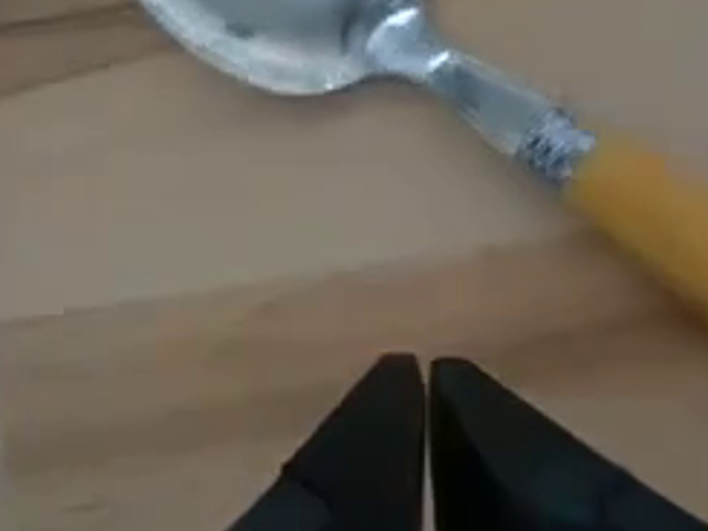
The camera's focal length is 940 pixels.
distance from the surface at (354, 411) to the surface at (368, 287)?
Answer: Approx. 6.7 centimetres.
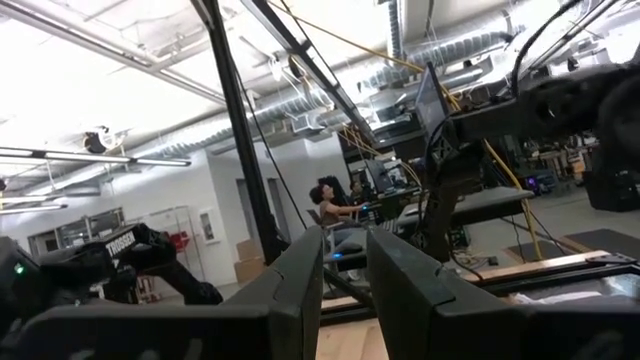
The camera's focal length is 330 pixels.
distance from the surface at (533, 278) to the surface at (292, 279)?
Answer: Approx. 76.0 centimetres.
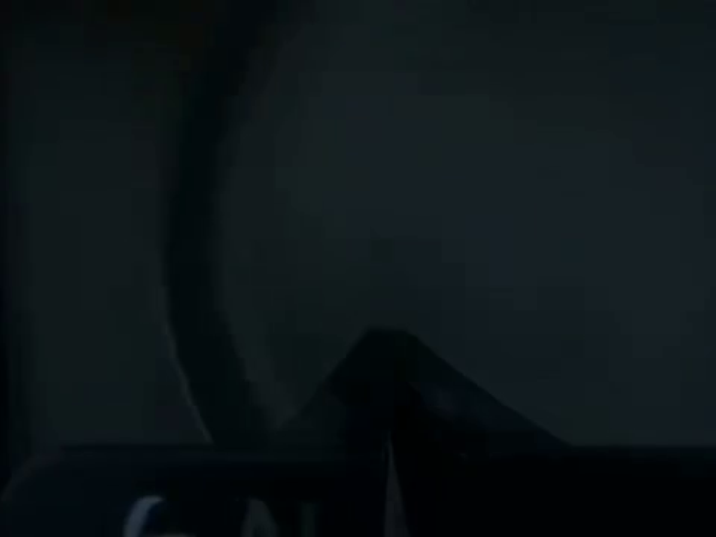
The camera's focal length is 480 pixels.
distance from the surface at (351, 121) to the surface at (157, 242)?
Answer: Approx. 8.0 centimetres.
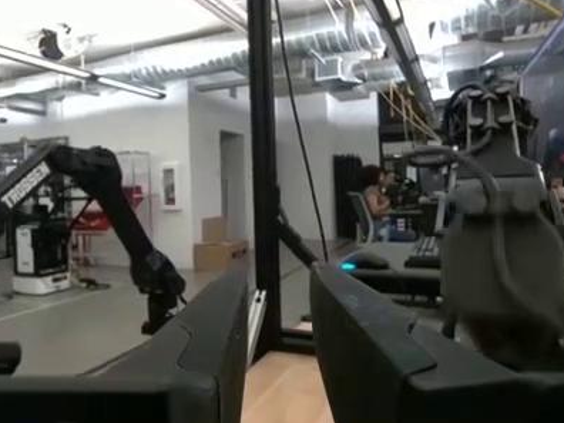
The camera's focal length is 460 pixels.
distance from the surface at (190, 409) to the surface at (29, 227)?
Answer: Approx. 441.0 centimetres.
